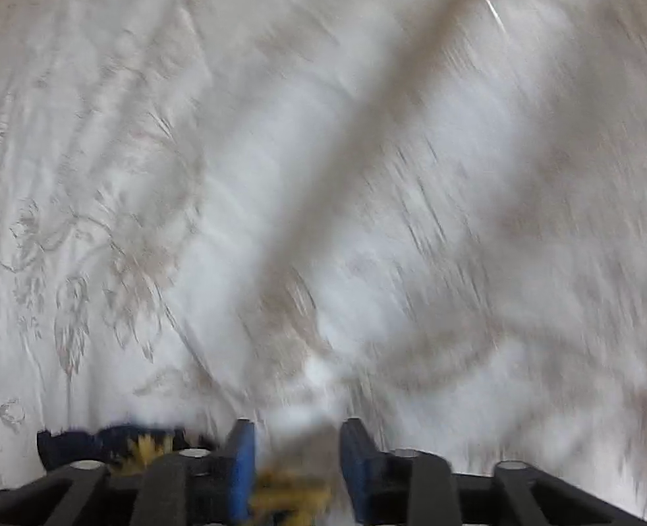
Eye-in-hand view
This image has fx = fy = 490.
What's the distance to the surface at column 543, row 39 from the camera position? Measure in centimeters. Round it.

10 centimeters

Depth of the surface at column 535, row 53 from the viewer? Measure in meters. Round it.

0.11 meters

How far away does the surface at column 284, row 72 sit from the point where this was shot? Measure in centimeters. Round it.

17 centimeters

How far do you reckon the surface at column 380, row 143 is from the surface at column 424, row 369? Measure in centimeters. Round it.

6 centimeters

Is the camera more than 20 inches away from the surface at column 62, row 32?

no

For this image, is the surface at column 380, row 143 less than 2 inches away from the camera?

no

